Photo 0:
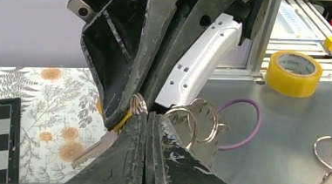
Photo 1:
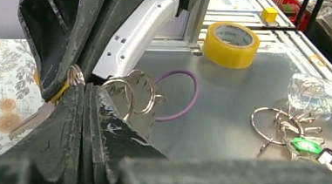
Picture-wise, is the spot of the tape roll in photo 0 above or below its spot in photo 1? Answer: below
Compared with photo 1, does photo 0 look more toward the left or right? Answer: left
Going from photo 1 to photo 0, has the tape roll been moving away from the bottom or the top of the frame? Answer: the top
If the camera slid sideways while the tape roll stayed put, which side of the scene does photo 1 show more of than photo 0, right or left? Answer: right
